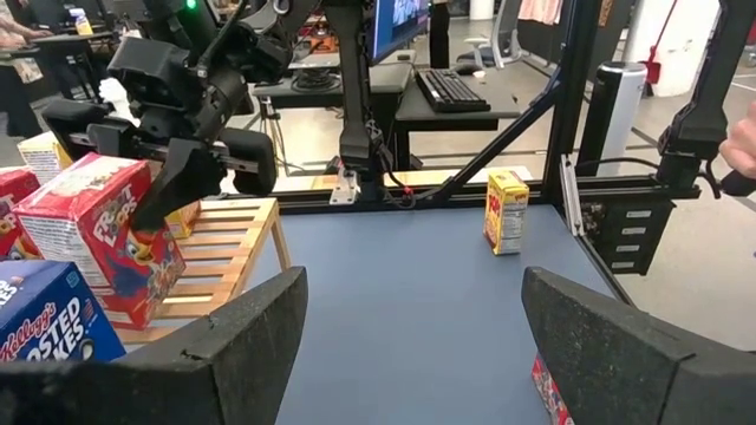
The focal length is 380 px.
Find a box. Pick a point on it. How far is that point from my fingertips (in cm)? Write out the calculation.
Where the fingertips would meet: at (416, 283), depth ~ 11.0 cm
Box: at (102, 236), depth ~ 24.9 cm
Forward = object depth - fingertip depth = 24.9 - 11.0 = 13.9 cm
Right of the fingertips ~ -19.3 cm
Down from the fingertips ~ -0.6 cm
Straight-line distance = sqrt(forward**2 + right**2 + down**2) = sqrt(13.9**2 + (-19.3)**2 + (-0.6)**2) = 23.8 cm
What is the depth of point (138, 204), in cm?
28.2
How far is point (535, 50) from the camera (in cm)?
502.8
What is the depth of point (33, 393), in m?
0.036
